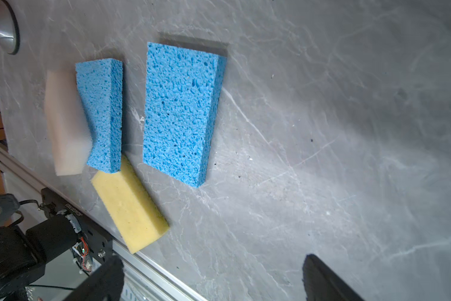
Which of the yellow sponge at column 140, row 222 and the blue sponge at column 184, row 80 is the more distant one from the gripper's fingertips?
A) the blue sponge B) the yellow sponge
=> B)
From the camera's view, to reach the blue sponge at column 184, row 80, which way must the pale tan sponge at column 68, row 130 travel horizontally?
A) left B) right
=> B)
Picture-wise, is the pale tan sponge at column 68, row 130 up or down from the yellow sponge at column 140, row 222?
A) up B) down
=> A)
